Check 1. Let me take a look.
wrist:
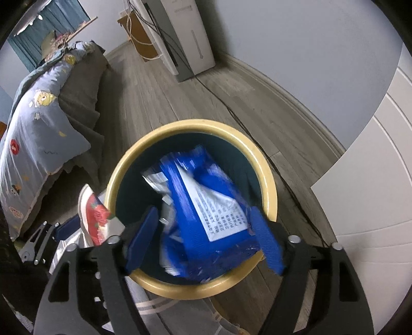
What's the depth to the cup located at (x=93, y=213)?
Looks like 5.1 in.
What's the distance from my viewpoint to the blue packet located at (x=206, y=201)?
Its depth is about 4.3 in.
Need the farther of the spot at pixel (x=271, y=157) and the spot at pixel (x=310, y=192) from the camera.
The spot at pixel (x=271, y=157) is the farther one.
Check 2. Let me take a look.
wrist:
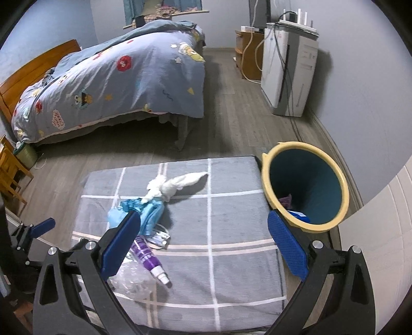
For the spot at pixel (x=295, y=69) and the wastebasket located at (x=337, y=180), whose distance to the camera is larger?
Looks like the spot at pixel (x=295, y=69).
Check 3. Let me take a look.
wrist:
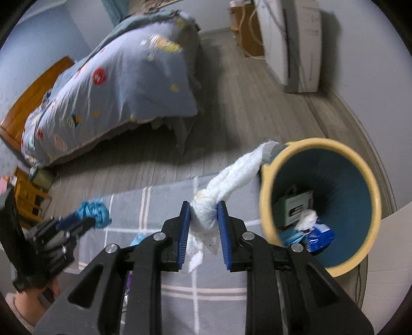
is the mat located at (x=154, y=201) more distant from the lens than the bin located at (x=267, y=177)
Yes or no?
Yes
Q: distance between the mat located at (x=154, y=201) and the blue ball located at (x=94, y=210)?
Around 6.5 in.
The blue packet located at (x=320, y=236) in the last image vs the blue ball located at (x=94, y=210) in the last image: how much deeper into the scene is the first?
Looks like 3.8 in.
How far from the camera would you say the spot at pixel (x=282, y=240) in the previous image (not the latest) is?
Roughly 3.3 in from the viewpoint.
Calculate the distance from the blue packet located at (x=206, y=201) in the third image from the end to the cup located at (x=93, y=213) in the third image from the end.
Around 4.8 in, point to point.
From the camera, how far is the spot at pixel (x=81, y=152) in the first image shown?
19.0 in from the camera.
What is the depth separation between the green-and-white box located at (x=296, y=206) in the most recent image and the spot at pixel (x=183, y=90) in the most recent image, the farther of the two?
Around 5.4 in, I think.
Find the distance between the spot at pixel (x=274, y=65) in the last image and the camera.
About 29.0 in.
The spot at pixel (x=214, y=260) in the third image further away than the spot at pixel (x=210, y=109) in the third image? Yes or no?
No
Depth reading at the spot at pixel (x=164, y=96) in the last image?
Maybe 19.3 in.
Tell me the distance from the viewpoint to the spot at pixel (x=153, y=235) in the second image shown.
Looks like 11.8 in.
